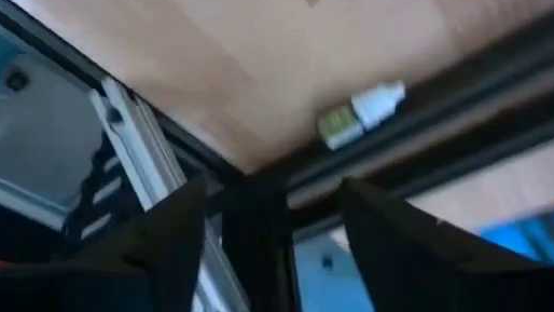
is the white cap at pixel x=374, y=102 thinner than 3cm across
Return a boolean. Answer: true
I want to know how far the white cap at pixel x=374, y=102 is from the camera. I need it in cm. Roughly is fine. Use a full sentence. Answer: The range from the camera to the white cap at pixel x=374, y=102 is 18cm.
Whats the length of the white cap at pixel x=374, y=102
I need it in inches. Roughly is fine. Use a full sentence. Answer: Taking its longest dimension, the white cap at pixel x=374, y=102 measures about 1in.
